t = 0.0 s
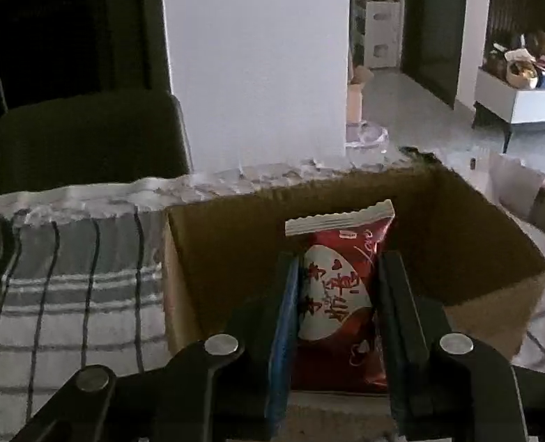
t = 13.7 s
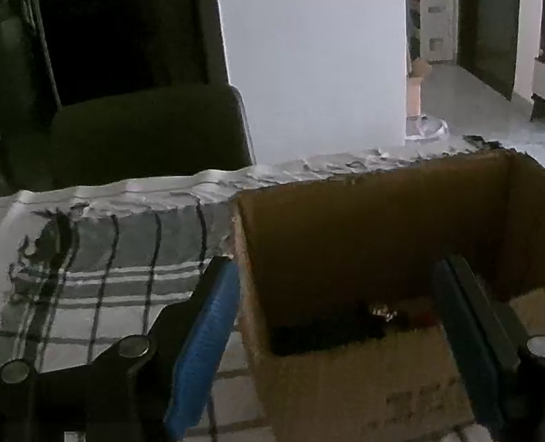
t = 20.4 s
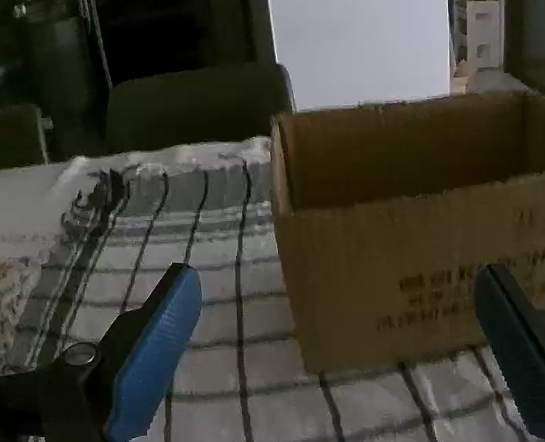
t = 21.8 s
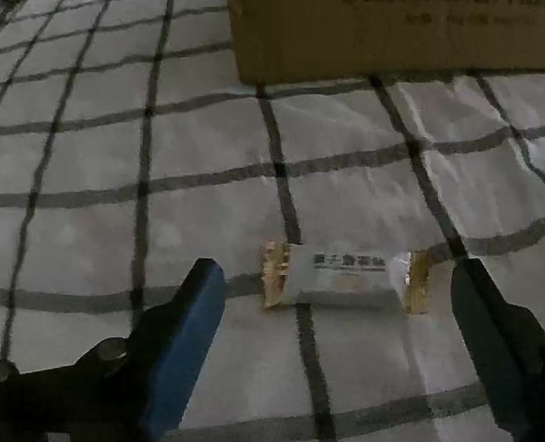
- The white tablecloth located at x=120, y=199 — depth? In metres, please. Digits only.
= 0.178
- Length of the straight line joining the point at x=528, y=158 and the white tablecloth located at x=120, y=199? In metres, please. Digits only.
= 0.181
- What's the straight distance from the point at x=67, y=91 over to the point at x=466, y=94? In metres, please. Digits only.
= 0.227
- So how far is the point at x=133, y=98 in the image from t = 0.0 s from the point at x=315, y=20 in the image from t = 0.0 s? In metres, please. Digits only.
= 0.800
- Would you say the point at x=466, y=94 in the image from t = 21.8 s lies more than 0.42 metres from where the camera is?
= nope
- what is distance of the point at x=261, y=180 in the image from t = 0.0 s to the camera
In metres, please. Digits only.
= 0.619
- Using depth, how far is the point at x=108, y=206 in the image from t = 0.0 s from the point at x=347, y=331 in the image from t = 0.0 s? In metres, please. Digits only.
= 0.533
